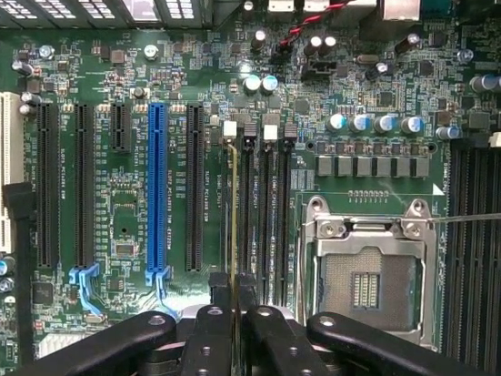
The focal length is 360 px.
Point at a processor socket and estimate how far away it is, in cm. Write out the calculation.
Position in the image: (366, 279)
Edge pixels: (309, 271), (436, 273)
Size in pixels = √((436 − 309)² + (273 − 271)²) = 127 px
True size ≈ 7.1 cm
Distance from the camera = focal length × true size / size in pixels = 360 × 7.1 / 127 = 20.1 cm
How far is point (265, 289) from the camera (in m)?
0.200
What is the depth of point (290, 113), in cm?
19.9
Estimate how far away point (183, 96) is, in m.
0.201
